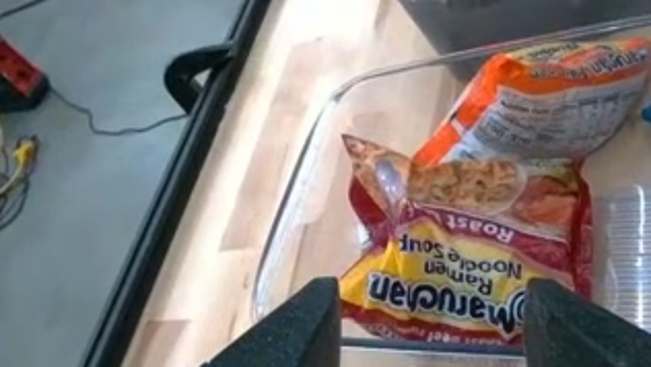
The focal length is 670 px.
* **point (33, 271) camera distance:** 2.3 m
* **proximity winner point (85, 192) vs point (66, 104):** Point (85, 192)
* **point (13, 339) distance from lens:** 2.1 m
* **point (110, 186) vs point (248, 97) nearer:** Point (248, 97)
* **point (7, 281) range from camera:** 2.4 m
